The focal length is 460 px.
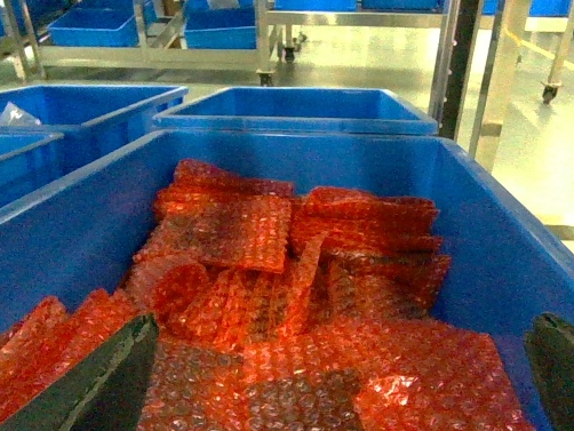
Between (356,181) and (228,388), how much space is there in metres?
0.343

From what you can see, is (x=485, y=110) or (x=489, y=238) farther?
(x=485, y=110)

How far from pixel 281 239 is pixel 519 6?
0.572 metres

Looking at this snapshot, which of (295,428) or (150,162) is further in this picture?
(150,162)

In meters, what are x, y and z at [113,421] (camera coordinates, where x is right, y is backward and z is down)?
(-0.030, -0.080, 0.036)

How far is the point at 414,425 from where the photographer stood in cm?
22.0

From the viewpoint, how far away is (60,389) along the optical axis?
7.3 centimetres

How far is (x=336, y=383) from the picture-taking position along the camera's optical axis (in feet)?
0.826

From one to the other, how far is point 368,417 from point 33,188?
42.8 cm

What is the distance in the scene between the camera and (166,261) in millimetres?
377

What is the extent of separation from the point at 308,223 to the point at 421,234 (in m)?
0.114

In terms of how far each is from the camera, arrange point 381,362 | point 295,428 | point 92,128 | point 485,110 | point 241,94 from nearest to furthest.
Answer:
point 295,428 → point 381,362 → point 92,128 → point 485,110 → point 241,94

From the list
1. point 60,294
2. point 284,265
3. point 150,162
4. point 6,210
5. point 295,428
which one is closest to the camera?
point 295,428

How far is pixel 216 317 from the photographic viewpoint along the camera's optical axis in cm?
32.3

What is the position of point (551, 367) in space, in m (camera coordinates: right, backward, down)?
(0.054, -0.091, 0.031)

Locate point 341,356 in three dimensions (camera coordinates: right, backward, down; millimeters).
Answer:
(32, -270, 84)

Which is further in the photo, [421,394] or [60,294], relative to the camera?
[60,294]

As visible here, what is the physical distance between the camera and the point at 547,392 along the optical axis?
0.302 ft

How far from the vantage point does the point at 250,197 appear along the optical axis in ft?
1.642

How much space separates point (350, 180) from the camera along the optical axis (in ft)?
1.809

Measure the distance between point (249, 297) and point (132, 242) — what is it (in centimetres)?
15.4

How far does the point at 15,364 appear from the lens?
9.94 inches

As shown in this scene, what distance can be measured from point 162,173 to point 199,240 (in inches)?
5.27
